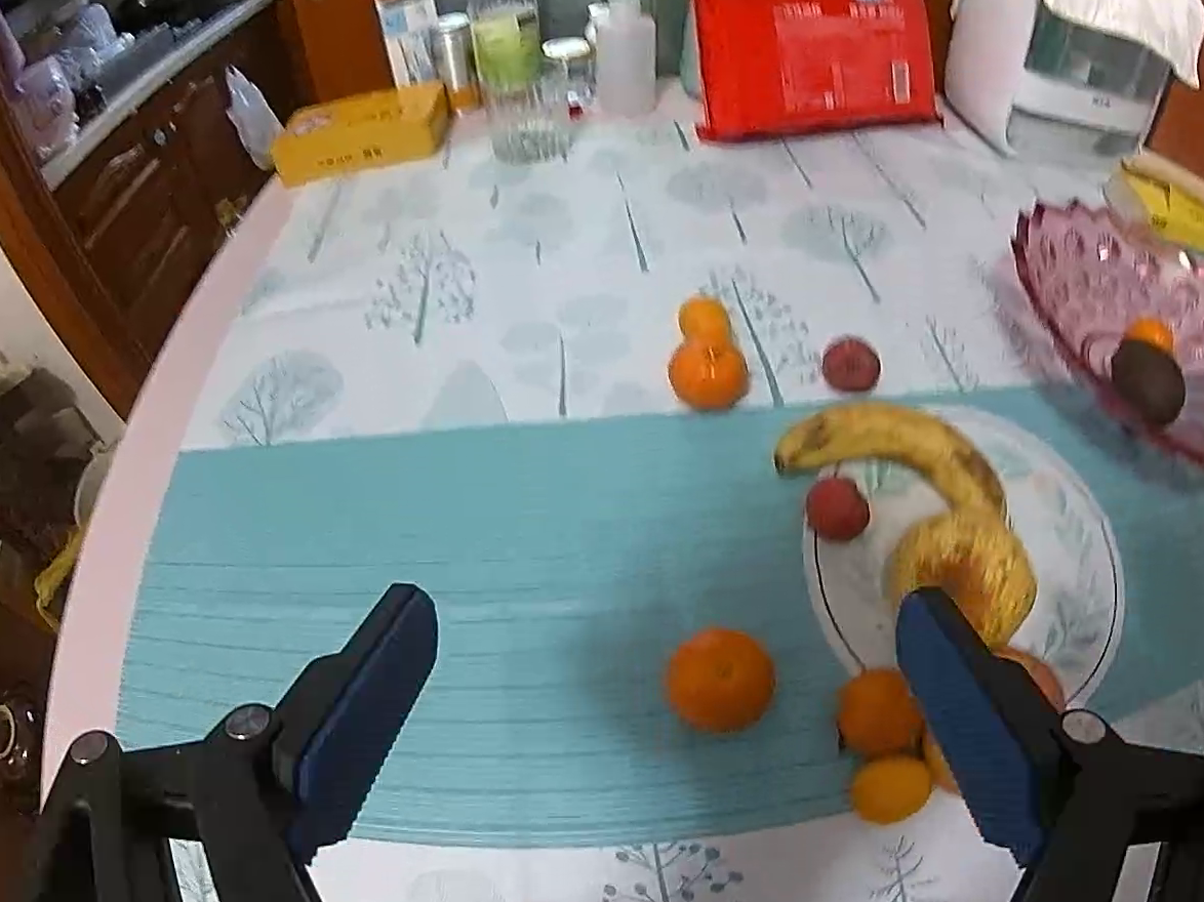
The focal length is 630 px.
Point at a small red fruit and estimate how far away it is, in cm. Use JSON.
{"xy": [836, 507], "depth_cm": 29.7}
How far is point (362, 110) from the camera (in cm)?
55.4
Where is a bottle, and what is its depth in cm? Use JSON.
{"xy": [625, 45], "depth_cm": 55.5}
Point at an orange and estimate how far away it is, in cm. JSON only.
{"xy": [722, 674], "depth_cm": 24.1}
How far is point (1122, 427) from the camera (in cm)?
36.3
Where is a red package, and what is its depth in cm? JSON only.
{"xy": [796, 58], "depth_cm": 51.7}
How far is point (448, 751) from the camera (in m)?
0.25
